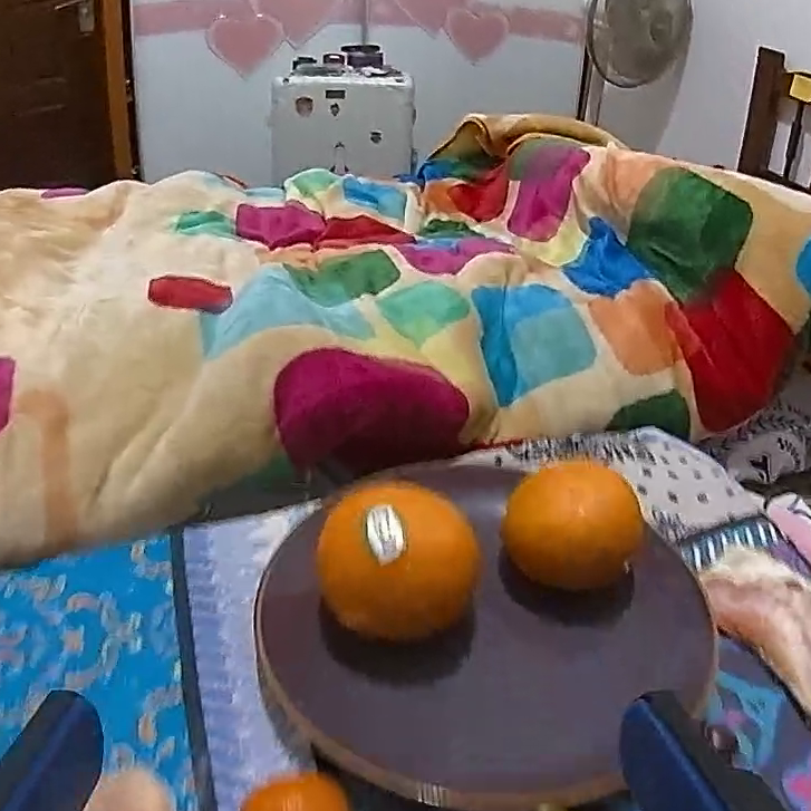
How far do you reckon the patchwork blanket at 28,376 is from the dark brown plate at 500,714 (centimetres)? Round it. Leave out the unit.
46
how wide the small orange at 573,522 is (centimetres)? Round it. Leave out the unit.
6
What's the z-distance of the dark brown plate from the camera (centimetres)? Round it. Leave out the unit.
26
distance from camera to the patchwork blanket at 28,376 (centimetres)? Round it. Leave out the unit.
51
